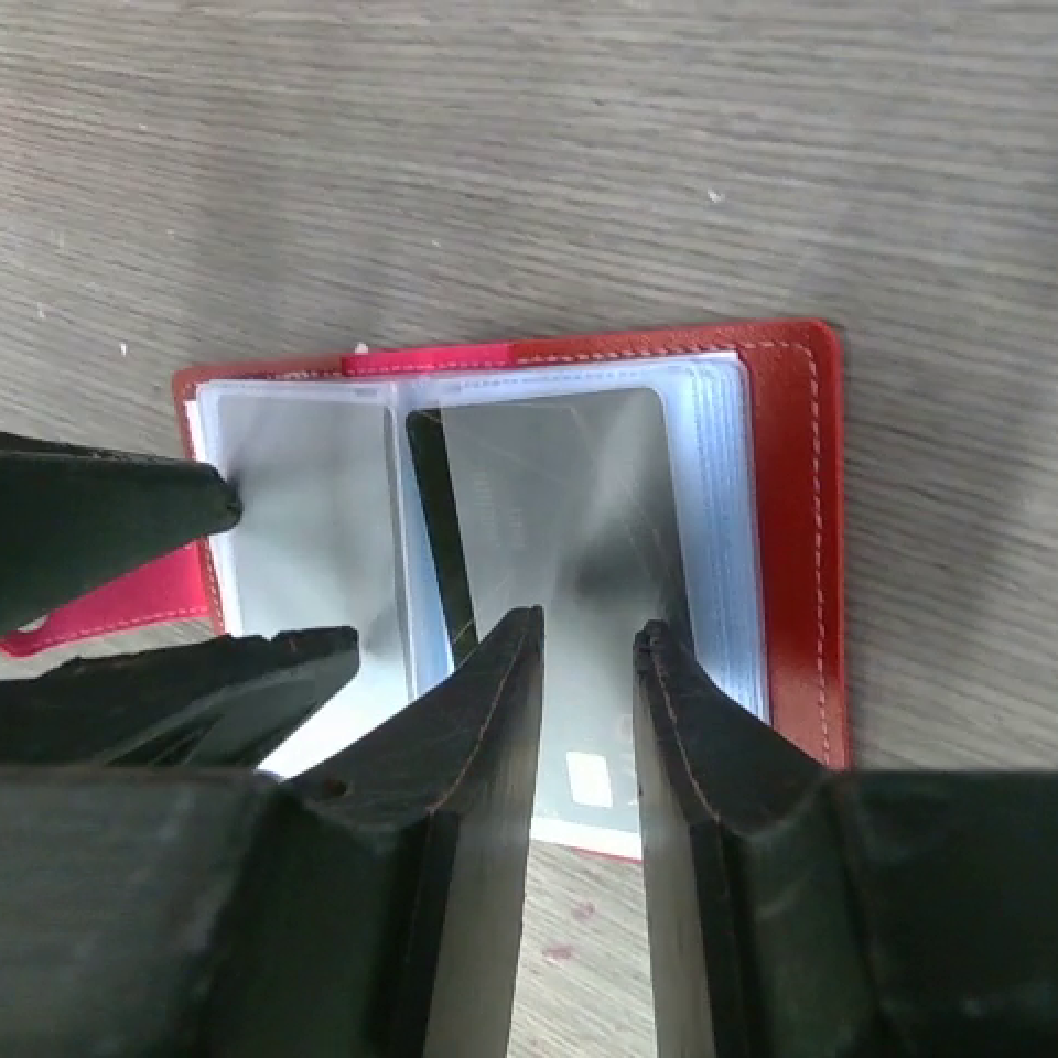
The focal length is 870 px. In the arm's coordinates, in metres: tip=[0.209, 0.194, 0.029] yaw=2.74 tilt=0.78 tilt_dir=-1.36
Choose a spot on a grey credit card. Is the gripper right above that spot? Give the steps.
Grey credit card: pixel (545, 494)
Going straight down, the gripper lands at: (612, 615)
Offset right in the picture ≈ -0.014 m
Offset up in the picture ≈ 0.020 m
Picture right, in the arm's axes = (cos(yaw), sin(yaw)) = (cos(2.74), sin(2.74)) = (-0.920, 0.391)
Picture up, in the arm's axes = (-sin(yaw), cos(yaw)) = (-0.391, -0.920)
Move = offset right × picture right + offset up × picture up = -0.014 × (-0.920, 0.391) + 0.020 × (-0.391, -0.920) = (0.005, -0.024) m
Target = tip + move = (0.209, 0.194) + (0.005, -0.024) = (0.214, 0.170) m
Distance to move = √(0.005² + (-0.024)²) = 0.025 m
Lined up (within 0.02 m)? 0.025 ≥ 0.02, so no
